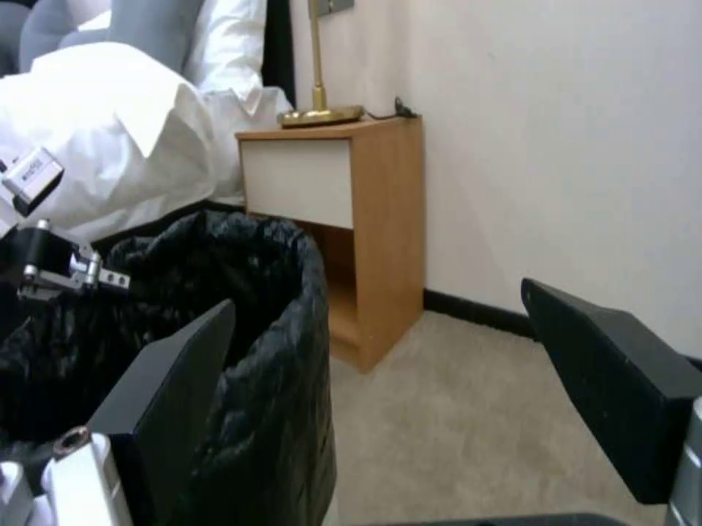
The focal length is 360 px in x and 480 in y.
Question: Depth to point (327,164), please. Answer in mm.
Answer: 783

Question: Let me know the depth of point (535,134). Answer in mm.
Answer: 821

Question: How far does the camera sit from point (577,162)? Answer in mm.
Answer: 783

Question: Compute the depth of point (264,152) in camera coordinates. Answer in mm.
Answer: 896

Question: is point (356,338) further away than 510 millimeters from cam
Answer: Yep

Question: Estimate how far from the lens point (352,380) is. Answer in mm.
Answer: 856

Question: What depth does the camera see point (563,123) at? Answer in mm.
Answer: 782

